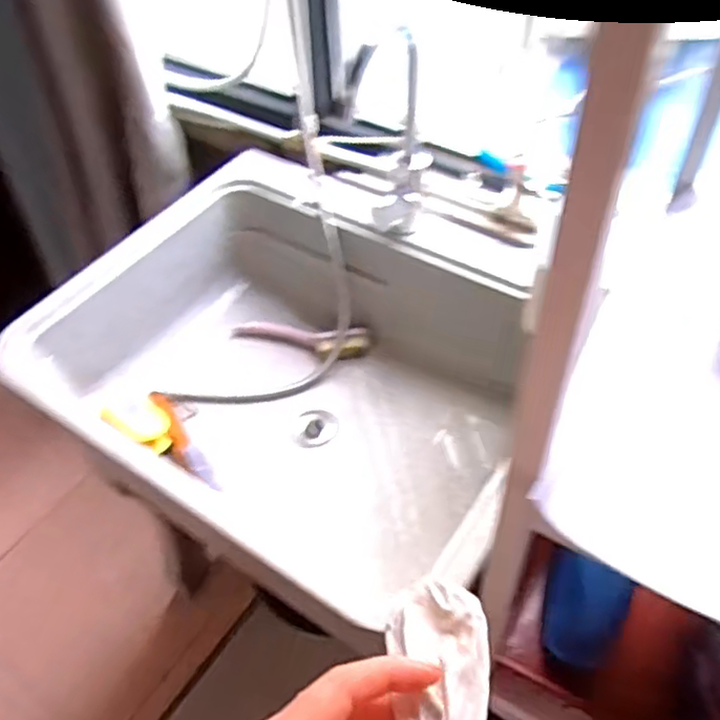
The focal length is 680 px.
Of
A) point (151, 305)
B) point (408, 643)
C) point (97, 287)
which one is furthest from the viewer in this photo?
point (151, 305)

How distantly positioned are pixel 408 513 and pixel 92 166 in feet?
3.218

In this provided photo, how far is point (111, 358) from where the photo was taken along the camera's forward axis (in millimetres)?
1063

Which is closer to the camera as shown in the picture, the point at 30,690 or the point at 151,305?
the point at 151,305

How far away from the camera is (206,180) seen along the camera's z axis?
3.690ft

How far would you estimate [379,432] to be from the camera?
3.413 feet

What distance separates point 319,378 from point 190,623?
2.344ft

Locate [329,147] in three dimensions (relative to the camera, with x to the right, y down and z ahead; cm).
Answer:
(-5.1, -35.3, 113.1)

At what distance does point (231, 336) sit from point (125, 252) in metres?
0.213

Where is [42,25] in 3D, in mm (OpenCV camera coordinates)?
(-559, -589, 1199)

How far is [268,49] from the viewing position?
1.122 metres

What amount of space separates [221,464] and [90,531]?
77.7cm

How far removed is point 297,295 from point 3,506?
980 millimetres

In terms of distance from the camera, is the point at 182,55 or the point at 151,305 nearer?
the point at 151,305

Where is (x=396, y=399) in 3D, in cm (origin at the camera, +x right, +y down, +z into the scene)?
(5.6, 6.1, 105.8)

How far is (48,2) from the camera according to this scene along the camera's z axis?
46.19 inches

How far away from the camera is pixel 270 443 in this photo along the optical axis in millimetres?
1016

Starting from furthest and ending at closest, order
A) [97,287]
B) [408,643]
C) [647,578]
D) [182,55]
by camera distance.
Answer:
[182,55]
[97,287]
[647,578]
[408,643]

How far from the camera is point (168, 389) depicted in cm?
106.1

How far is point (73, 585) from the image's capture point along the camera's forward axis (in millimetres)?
1530

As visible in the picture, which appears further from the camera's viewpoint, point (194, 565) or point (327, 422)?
point (194, 565)

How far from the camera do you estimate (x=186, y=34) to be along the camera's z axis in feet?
4.112

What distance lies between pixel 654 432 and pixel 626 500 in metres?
0.067
